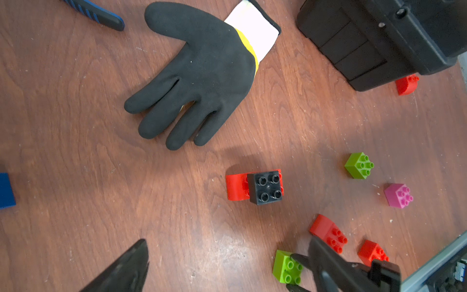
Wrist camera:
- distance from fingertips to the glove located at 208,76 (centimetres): 19
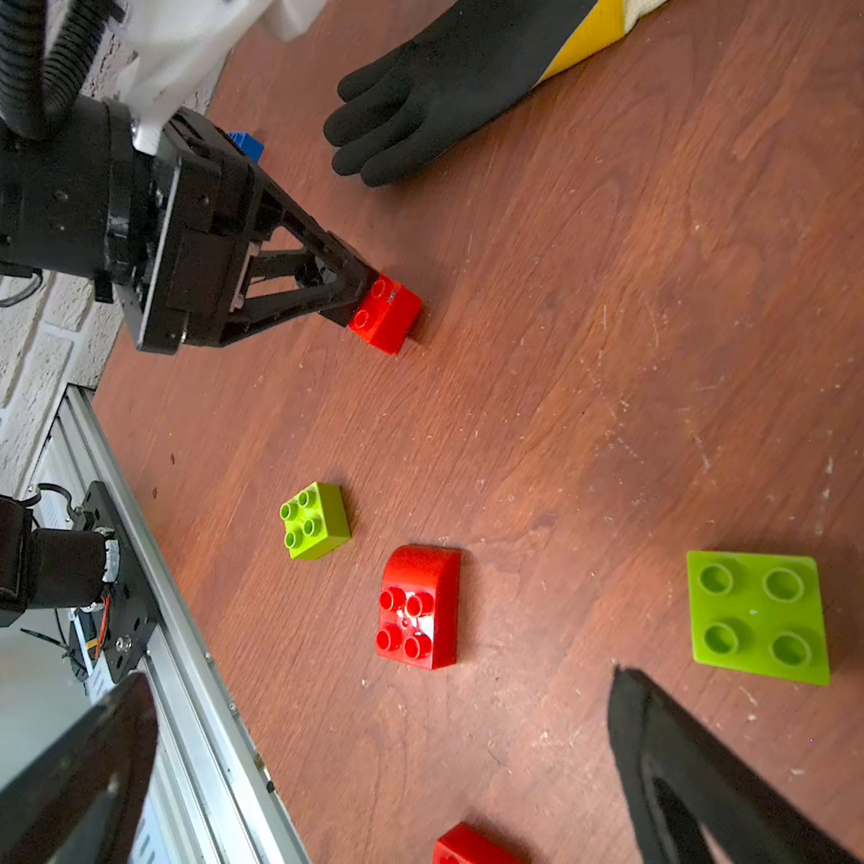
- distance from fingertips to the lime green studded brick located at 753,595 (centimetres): 12
